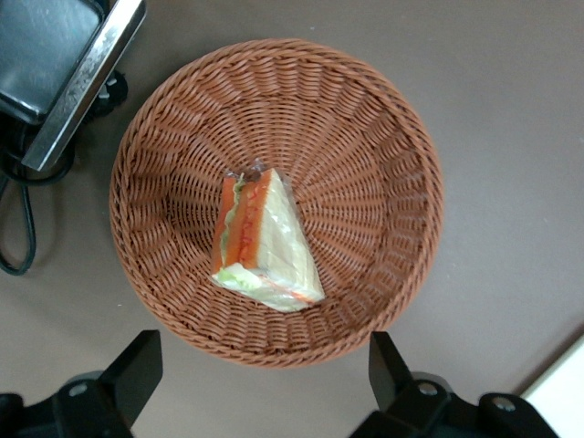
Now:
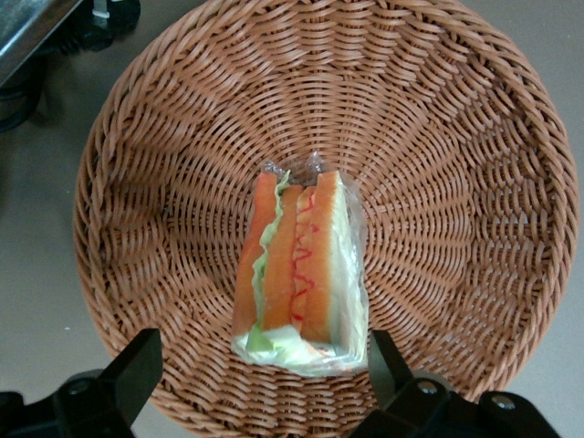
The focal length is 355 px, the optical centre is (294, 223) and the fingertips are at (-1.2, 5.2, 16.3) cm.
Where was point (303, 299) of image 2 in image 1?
[246, 248]
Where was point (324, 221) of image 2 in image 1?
[260, 203]
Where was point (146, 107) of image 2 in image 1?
[143, 150]
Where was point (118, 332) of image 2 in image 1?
[152, 295]
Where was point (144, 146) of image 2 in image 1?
[146, 175]
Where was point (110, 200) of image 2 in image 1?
[132, 213]
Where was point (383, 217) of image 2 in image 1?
[315, 193]
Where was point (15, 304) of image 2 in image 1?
[82, 294]
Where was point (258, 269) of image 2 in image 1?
[223, 238]
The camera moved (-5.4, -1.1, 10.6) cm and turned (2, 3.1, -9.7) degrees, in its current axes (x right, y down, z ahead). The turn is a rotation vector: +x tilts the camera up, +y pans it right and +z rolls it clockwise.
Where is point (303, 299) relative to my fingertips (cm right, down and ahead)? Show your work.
Same point in image 1: (246, 248)
Lens distortion: small
Corrected for the turn = (246, 248) rotated by (-2, -3.1, 9.7) degrees = (222, 251)
Parallax in x = 222 - 303 = -81 px
Pixels from centre = 222 - 294 = -72 px
Depth = (focal length * move right - pixels from centre * move ahead) / parallax = (355 * (-5.4) - (-72) * 10.6) / (-81) = (-1917 - (-763.2)) / (-81) = -1153.8 / (-81) = 14.2 cm
Right of the camera = (x - centre x) * depth / focal length = (303 - 294) * 14.2 / 355 = 0.4 cm
Down from the camera = (y - centre y) * depth / focal length = (299 - 223) * 14.2 / 355 = 3.0 cm
Offset = (right, down, depth) - fingertips = (0.4, 3.0, 14.2) - (-1.2, 5.2, 16.3) = (1.6, -2.2, -2.1) cm
Would closing now pinch that exact spot? no
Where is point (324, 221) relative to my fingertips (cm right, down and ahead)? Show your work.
Same point in image 1: (260, 203)
Lens distortion: small
Corrected for the turn = (260, 203) rotated by (-2, -3.1, 9.7) degrees = (243, 208)
Parallax in x = 243 - 324 = -81 px
Pixels from centre = 243 - 294 = -51 px
Depth = (focal length * move right - pixels from centre * move ahead) / parallax = (355 * (-5.4) - (-51) * 10.6) / (-81) = (-1917 - (-540.6)) / (-81) = -1376.4 / (-81) = 17.0 cm
Right of the camera = (x - centre x) * depth / focal length = (324 - 294) * 17.0 / 355 = 1.4 cm
Down from the camera = (y - centre y) * depth / focal length = (221 - 223) * 17.0 / 355 = -0.1 cm
Offset = (right, down, depth) - fingertips = (1.4, -0.1, 17.0) - (-1.2, 5.2, 16.3) = (2.6, -5.3, 0.7) cm
Would closing now pinch that exact spot? no
